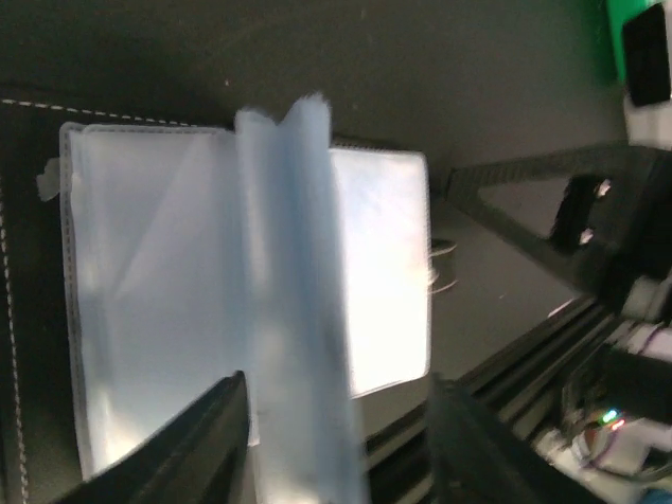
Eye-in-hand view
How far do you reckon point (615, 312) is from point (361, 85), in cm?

13.7 cm

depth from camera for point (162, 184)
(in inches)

4.3 in

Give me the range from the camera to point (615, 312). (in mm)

165 mm

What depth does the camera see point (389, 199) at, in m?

0.162 m

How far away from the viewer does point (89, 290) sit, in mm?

104 mm

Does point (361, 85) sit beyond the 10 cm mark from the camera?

yep

